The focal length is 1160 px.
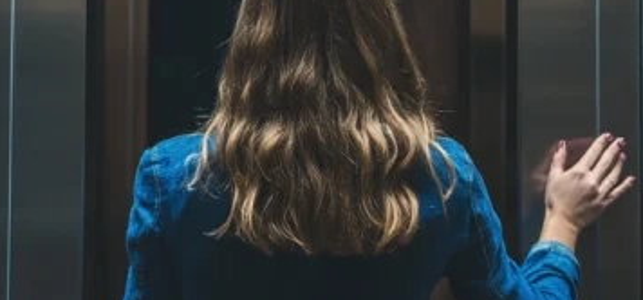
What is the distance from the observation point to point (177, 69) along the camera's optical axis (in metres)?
2.80

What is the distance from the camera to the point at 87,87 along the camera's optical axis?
109 inches

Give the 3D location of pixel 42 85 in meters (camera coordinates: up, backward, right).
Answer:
(0.15, -2.73, -0.66)

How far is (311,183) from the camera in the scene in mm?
1583

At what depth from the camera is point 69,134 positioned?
2747 millimetres

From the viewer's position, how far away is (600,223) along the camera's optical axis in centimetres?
271

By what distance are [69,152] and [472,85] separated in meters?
0.98

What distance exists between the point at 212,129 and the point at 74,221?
118 cm

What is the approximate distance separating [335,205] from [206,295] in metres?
0.24

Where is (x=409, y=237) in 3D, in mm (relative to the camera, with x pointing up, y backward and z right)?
(-120, -1594, 120)

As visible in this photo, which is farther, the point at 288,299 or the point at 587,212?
the point at 587,212

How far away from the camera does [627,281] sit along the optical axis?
8.84ft

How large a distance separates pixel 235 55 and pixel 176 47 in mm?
1176

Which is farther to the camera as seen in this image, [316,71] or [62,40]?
[62,40]

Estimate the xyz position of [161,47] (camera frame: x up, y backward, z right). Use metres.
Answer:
(0.25, -2.80, -0.39)

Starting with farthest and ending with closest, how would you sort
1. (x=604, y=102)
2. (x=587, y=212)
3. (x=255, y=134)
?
(x=604, y=102) > (x=587, y=212) > (x=255, y=134)

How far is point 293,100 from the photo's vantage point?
5.27 ft

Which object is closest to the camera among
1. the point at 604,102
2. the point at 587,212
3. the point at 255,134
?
the point at 255,134

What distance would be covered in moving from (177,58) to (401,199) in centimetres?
132

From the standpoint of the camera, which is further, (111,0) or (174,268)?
(111,0)

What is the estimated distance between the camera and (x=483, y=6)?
2.80 m

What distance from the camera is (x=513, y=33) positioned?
279 centimetres

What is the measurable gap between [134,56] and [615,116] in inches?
45.4
